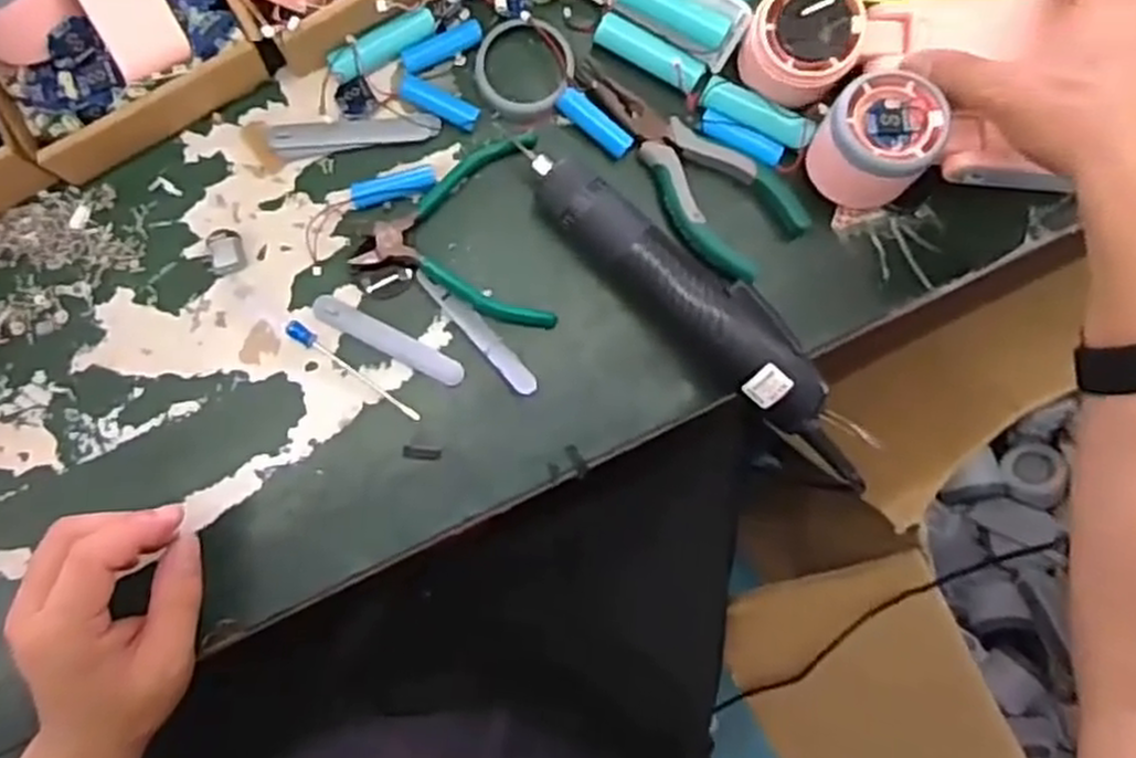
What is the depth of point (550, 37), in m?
0.48
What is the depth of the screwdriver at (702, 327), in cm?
46.1
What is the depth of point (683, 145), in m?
0.46
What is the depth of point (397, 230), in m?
0.47
